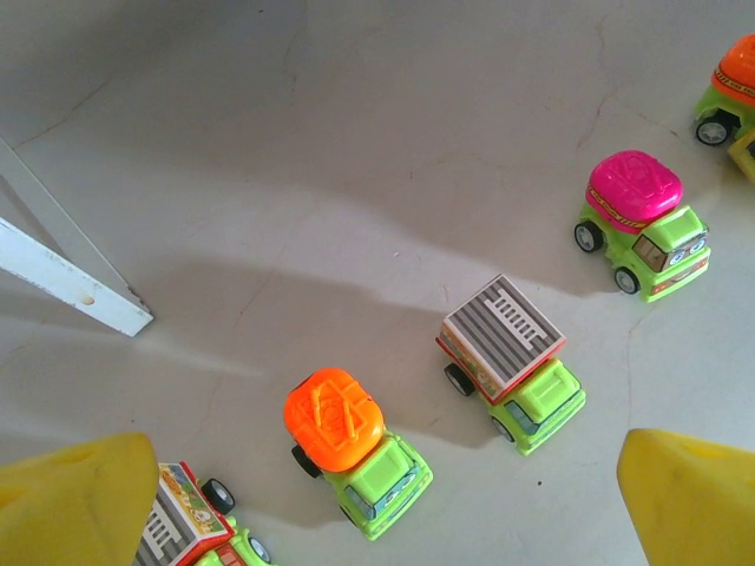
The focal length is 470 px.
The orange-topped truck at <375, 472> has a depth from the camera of 13.5 cm.
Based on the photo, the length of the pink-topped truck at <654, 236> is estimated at 5.6 cm.
